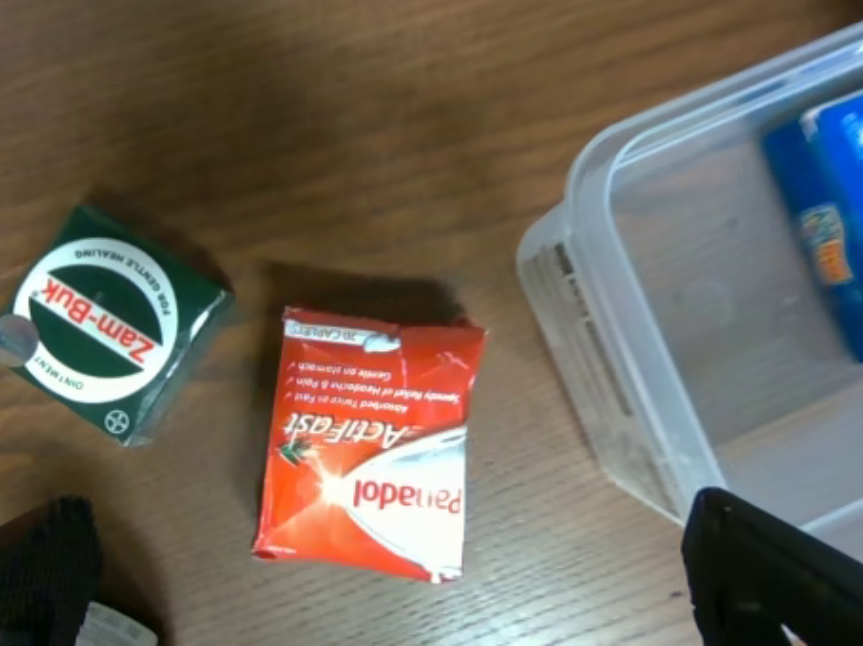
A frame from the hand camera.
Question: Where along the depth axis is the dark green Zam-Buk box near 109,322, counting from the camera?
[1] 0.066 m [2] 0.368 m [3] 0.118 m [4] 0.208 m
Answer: 4

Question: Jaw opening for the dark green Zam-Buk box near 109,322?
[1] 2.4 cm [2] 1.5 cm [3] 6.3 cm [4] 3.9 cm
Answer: 3

